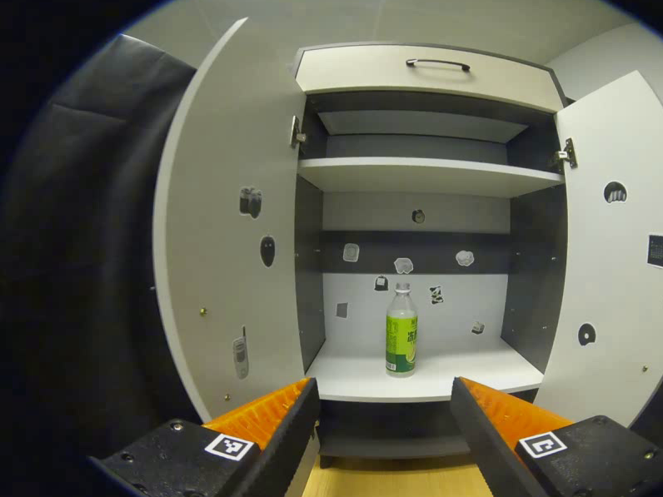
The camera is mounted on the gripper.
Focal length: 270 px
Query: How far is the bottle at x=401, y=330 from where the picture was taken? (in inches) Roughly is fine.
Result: ~17in.
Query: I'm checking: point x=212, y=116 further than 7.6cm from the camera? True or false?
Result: True.
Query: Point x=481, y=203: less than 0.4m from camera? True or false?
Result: False.
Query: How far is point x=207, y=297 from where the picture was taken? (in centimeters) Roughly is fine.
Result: ~20cm.
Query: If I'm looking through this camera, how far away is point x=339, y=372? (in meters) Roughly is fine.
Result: ~0.49m.
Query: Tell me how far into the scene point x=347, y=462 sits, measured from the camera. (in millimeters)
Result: ~482mm.
